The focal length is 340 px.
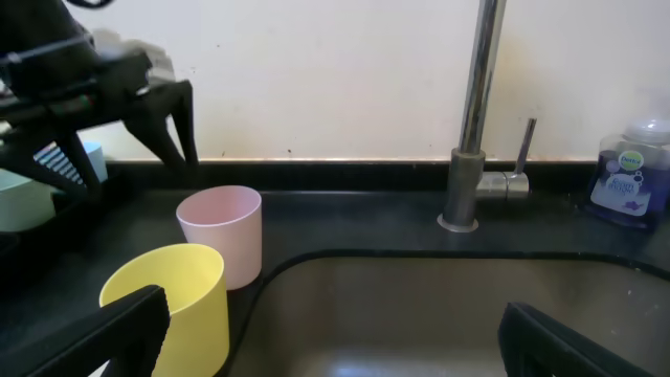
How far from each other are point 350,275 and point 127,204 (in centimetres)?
34.8

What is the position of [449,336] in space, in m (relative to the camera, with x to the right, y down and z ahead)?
(0.142, 0.177, 0.418)

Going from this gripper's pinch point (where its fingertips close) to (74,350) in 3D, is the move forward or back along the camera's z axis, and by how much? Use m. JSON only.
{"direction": "back", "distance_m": 0.035}

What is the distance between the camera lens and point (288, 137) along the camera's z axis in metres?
0.506

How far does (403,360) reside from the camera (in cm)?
40.7

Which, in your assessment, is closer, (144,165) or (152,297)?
(152,297)

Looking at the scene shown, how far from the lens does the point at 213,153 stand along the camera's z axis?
0.523 m

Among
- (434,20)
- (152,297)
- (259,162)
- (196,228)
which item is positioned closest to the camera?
(152,297)

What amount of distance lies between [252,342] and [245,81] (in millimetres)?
341

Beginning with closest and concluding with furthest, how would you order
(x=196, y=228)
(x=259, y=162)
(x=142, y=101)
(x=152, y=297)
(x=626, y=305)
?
(x=152, y=297) < (x=142, y=101) < (x=196, y=228) < (x=626, y=305) < (x=259, y=162)

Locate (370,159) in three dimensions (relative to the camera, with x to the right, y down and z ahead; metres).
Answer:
(0.054, -0.048, 0.508)

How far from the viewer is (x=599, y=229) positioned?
41.4 centimetres

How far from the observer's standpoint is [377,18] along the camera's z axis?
436 millimetres

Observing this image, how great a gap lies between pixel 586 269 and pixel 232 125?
1.585 feet

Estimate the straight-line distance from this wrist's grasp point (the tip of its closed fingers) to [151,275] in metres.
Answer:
0.208

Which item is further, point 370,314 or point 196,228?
point 370,314

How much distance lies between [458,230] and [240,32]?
378 millimetres

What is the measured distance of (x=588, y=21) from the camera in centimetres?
43.1

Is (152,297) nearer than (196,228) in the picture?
Yes

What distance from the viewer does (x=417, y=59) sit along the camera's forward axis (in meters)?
0.453

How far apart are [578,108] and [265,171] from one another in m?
0.454

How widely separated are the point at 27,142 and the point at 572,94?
595mm

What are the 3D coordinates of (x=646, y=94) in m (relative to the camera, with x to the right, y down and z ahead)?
(0.426, -0.132, 0.463)

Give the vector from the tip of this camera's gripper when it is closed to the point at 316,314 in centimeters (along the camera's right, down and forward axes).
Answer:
(-1.9, 11.0, 29.3)

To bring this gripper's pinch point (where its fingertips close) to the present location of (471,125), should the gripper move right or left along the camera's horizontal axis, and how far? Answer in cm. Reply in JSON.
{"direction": "right", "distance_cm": 15.1}

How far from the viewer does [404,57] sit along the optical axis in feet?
1.485

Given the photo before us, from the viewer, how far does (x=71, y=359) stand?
6.3 centimetres
